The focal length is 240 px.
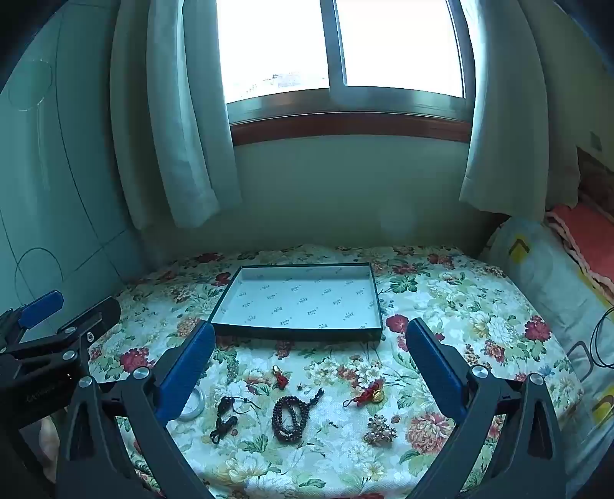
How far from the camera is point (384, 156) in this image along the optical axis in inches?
25.78

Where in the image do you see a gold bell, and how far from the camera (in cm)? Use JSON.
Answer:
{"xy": [370, 396], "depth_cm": 29.4}

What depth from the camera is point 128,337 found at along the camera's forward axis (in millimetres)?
418

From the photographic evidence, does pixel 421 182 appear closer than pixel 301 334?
No

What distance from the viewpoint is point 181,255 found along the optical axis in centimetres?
84.7

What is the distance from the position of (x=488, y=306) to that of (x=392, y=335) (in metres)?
0.252

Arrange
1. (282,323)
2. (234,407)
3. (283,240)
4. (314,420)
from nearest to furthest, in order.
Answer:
(314,420), (234,407), (282,323), (283,240)

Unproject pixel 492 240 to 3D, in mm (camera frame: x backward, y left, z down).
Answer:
(-645, -642, -60)

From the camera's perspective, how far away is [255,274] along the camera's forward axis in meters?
0.596

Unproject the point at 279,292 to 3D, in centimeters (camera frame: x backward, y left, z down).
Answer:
(-54.2, 7.0, 8.3)

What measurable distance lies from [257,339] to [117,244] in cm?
70.4

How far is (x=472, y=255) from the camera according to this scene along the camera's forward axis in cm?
77.9

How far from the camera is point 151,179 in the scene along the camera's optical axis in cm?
62.6

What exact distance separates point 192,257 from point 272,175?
41.0 cm

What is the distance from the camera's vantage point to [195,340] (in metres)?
0.096

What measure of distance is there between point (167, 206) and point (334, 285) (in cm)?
63.0

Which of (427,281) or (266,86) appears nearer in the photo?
(427,281)

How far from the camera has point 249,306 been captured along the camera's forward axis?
0.504m
